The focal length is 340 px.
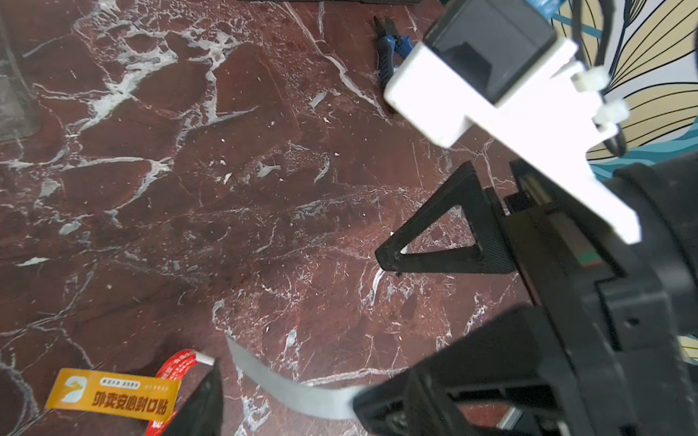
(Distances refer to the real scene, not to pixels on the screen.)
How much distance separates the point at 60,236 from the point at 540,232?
0.921 feet

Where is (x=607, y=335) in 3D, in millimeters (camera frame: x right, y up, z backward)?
(74, -31, -108)

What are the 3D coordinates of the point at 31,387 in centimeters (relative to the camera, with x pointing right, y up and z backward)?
(-18.8, -9.4, -18.7)

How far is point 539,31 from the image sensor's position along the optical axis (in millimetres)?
102

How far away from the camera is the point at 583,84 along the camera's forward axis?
11.9 centimetres

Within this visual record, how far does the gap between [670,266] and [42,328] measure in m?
0.309

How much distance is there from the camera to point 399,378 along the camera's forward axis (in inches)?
5.04

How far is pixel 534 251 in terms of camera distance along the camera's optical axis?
0.412ft

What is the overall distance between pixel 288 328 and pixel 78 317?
14.7 cm

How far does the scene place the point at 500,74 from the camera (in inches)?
4.24

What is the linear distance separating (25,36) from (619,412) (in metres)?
0.398

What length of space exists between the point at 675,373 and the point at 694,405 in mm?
13

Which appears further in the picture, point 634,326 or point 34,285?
point 34,285

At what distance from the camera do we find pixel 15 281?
0.195m

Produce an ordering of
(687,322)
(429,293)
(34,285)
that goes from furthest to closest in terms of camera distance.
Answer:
(429,293) > (34,285) > (687,322)

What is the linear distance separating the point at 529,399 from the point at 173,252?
0.780ft

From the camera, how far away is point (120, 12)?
0.283 metres

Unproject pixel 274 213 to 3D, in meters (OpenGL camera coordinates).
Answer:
(-0.070, 0.005, -0.303)

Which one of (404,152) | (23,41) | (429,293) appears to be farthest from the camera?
(404,152)

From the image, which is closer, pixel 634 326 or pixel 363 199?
pixel 634 326

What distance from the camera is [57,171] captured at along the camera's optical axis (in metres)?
0.223

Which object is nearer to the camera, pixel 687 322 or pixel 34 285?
pixel 687 322

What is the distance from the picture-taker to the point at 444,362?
0.384ft
